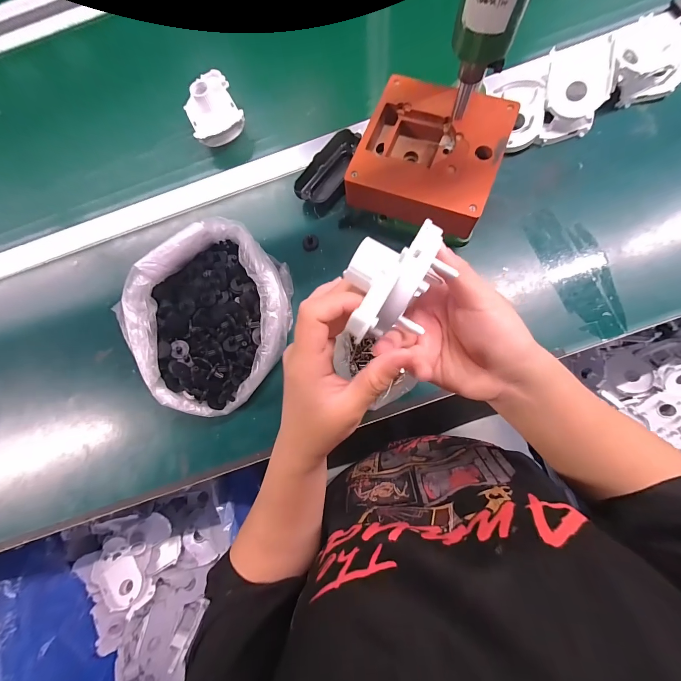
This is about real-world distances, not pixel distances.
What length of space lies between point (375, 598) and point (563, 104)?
1.762ft

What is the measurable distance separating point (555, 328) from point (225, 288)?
38.1cm

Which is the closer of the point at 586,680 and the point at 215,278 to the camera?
the point at 586,680

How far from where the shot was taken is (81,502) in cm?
36.1

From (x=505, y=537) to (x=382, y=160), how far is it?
0.358 metres

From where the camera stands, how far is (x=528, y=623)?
0.155 meters

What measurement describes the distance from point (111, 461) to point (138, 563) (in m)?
0.370

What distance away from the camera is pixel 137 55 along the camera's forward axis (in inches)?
51.01

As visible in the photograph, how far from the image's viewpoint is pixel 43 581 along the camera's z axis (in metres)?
0.541

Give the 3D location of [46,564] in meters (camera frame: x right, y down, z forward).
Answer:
(-0.522, 0.397, 0.555)

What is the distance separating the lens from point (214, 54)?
1485 millimetres

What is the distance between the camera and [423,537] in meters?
0.211

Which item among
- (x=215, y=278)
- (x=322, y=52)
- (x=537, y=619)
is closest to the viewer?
(x=537, y=619)

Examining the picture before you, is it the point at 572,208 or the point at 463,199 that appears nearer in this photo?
the point at 463,199

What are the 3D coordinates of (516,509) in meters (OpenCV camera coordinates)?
(0.118, 0.113, 0.209)

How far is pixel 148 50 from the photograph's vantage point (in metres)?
1.312

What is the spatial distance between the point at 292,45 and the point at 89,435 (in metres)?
2.064

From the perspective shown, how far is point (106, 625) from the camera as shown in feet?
1.937

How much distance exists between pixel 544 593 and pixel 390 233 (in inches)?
14.00

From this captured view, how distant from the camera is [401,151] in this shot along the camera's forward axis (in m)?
0.376

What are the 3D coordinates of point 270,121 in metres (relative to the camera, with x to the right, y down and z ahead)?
(-0.402, -1.255, 1.791)

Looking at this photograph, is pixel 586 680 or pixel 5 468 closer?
pixel 586 680

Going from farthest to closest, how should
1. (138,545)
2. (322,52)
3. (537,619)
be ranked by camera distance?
1. (322,52)
2. (138,545)
3. (537,619)
